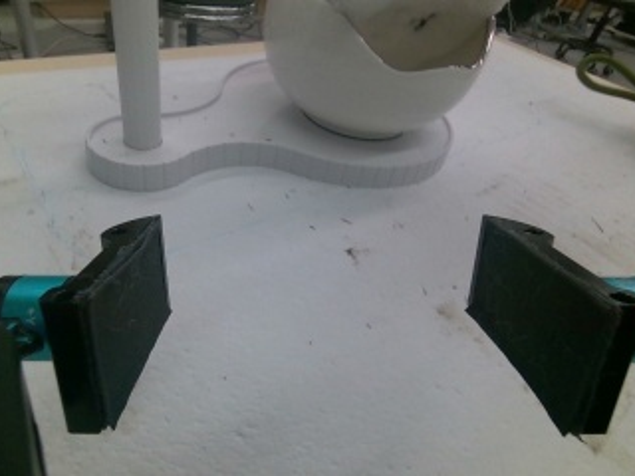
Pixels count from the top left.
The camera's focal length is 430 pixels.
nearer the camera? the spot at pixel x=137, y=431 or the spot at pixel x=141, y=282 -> the spot at pixel x=141, y=282
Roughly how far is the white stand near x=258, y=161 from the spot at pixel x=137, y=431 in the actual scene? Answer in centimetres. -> 16.3cm
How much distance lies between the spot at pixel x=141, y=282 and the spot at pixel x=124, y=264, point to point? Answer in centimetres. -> 0.8cm
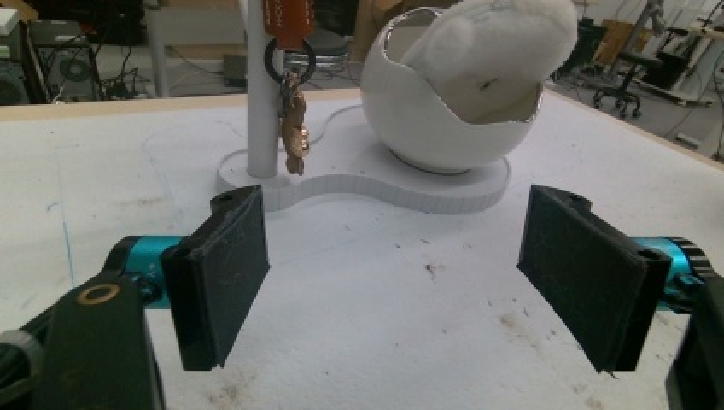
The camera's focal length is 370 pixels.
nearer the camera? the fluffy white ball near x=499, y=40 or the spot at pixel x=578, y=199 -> the spot at pixel x=578, y=199
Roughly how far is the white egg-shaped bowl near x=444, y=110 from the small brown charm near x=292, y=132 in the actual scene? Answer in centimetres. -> 9.5cm
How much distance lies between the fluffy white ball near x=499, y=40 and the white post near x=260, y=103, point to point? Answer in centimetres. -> 14.6cm
